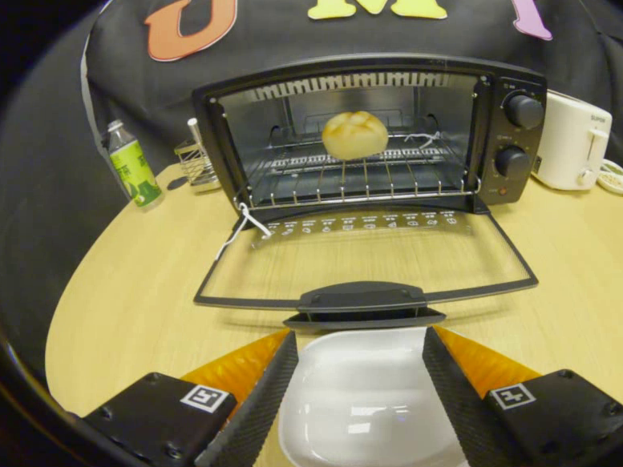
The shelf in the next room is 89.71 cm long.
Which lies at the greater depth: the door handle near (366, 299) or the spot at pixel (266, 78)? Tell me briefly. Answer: The spot at pixel (266, 78) is deeper.
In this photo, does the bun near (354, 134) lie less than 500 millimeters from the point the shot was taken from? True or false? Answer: True
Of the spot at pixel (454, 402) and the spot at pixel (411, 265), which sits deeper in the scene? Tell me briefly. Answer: The spot at pixel (411, 265) is more distant.
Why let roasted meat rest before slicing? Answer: Resting helps the meat keep its juices when it is cut.
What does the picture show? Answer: A gripper holds a white dish in front of an open black toaster oven with a bread roll inside, with a bottle and a white appliance nearby.
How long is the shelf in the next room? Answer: The shelf in the next room is 89.71 cm long.
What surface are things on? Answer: A light wooden table
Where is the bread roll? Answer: Inside the toaster oven, on the rack
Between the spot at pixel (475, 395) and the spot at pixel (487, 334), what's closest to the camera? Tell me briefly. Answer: the spot at pixel (475, 395)
